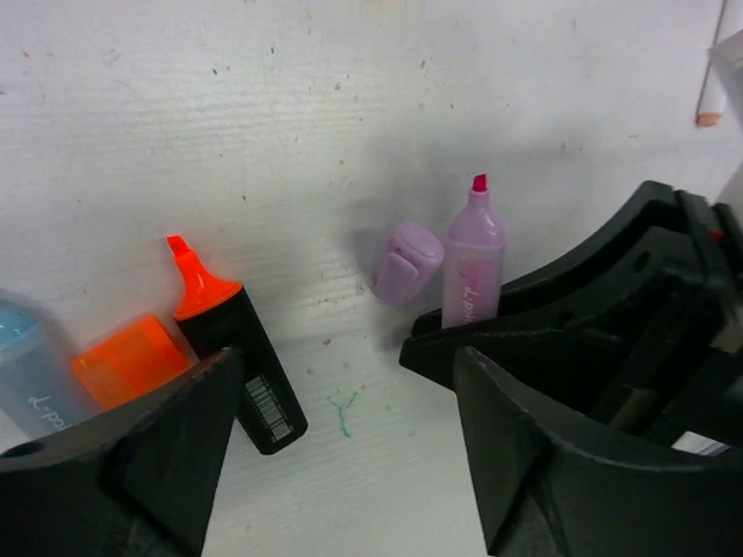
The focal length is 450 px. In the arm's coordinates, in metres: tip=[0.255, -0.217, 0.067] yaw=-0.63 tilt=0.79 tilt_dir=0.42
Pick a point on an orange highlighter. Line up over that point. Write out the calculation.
Orange highlighter: pixel (215, 316)
Spot straight below the gripper: (299, 316)
Gap right in the picture ~ -0.037 m
Gap up in the picture ~ 0.009 m
Picture right, in the arm's axes = (cos(yaw), sin(yaw)) = (cos(-0.63), sin(-0.63)) = (0.808, -0.589)
Picture up, in the arm's axes = (-sin(yaw), cos(yaw)) = (0.589, 0.808)
Move = gap right * picture right + gap up * picture up = -0.037 * (0.808, -0.589) + 0.009 * (0.589, 0.808) = (-0.025, 0.029) m
New position = tip + move = (0.255, -0.217) + (-0.025, 0.029) = (0.230, -0.188) m
Distance to move = sqrt((-0.025)**2 + 0.029**2) = 0.038 m
Lined up to begin with (within 0.02 m)? 0.038 >= 0.02, so no
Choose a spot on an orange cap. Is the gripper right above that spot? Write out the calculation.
Orange cap: pixel (141, 359)
Spot straight below the gripper: (299, 316)
Gap right in the picture ~ -0.063 m
Gap up in the picture ~ -0.005 m
Picture right, in the arm's axes = (cos(yaw), sin(yaw)) = (cos(-0.63), sin(-0.63)) = (0.808, -0.589)
Picture up, in the arm's axes = (-sin(yaw), cos(yaw)) = (0.589, 0.808)
Move = gap right * picture right + gap up * picture up = -0.063 * (0.808, -0.589) + (-0.005) * (0.589, 0.808) = (-0.054, 0.033) m
New position = tip + move = (0.255, -0.217) + (-0.054, 0.033) = (0.201, -0.184) m
Distance to move = sqrt((-0.054)**2 + 0.033**2) = 0.063 m
Lined up (within 0.02 m)? 0.063 >= 0.02, so no
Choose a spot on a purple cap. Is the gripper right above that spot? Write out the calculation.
Purple cap: pixel (413, 255)
Spot straight below the gripper: (299, 316)
Gap right in the picture ~ 0.042 m
Gap up in the picture ~ 0.027 m
Picture right, in the arm's axes = (cos(yaw), sin(yaw)) = (cos(-0.63), sin(-0.63)) = (0.808, -0.589)
Picture up, in the arm's axes = (-sin(yaw), cos(yaw)) = (0.589, 0.808)
Move = gap right * picture right + gap up * picture up = 0.042 * (0.808, -0.589) + 0.027 * (0.589, 0.808) = (0.050, -0.003) m
New position = tip + move = (0.255, -0.217) + (0.050, -0.003) = (0.305, -0.220) m
Distance to move = sqrt(0.050**2 + (-0.003)**2) = 0.050 m
Lined up (within 0.02 m)? 0.050 >= 0.02, so no
